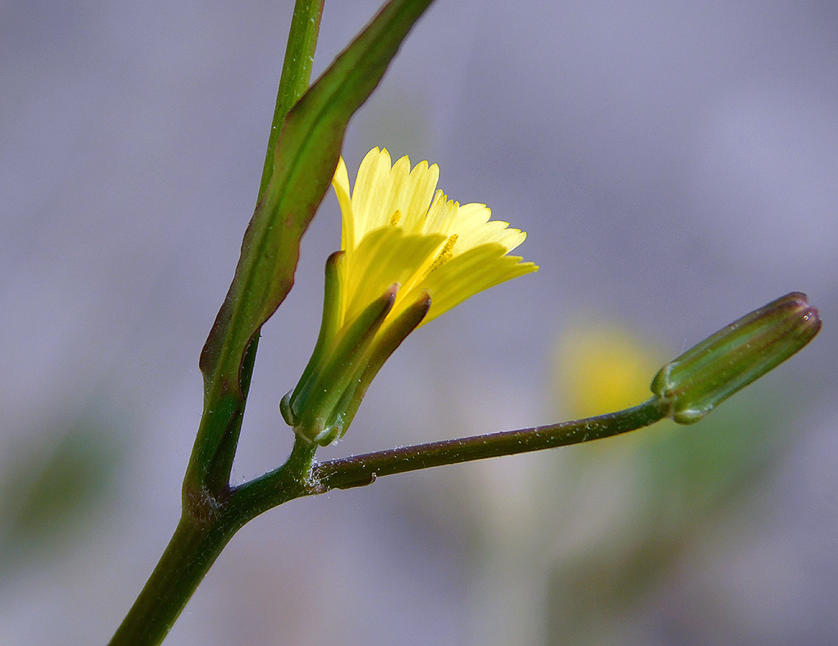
The distance between the lens and the unopened green bud at pixel [735, 357] is 51 mm.
The depth of the spot at pixel [801, 311] is 51 mm.
The green plant stalk at pixel [445, 454] has a depth from the camera of 48 mm.
Taking depth into account, the unopened green bud at pixel [735, 357] and the green plant stalk at pixel [445, 454] are 15 mm apart.
The depth at the spot at pixel [205, 489] is 48 mm.
The spot at pixel [217, 368] has a depth from the camera of 49 mm.
By my estimate, the spot at pixel [211, 478] is 48 mm from the camera.
